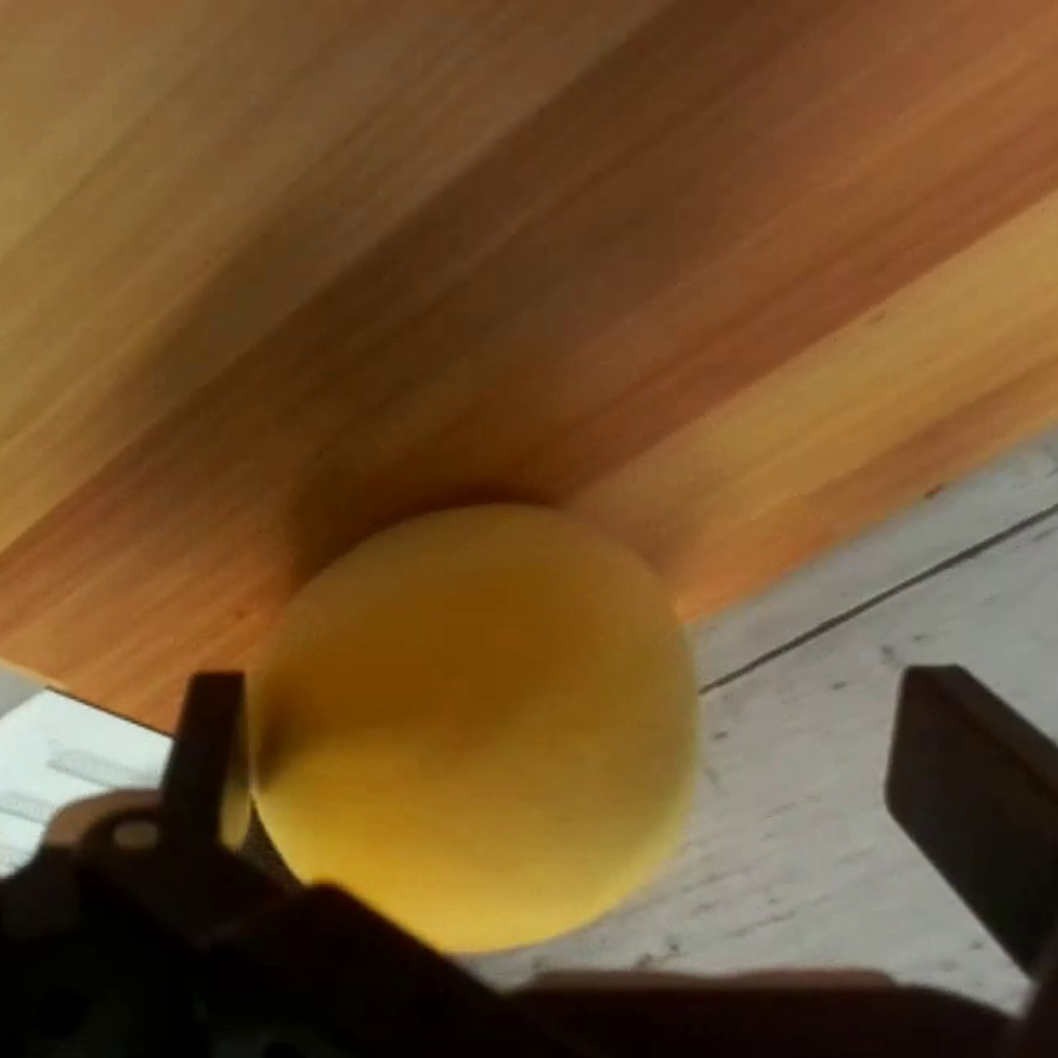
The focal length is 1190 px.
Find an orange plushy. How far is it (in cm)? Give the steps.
Position in the image: (475, 732)
Edges: (448, 510), (497, 951)
Size in the image = √((497 − 448)² + (951 − 510)²) = 444 px
Physical size ≈ 6.0 cm
Depth = focal length × physical size ÷ size in the image = 1190 × 6.0 ÷ 444 = 16.1 cm
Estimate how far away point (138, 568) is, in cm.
18.4
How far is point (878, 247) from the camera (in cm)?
15.3
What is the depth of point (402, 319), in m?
0.151
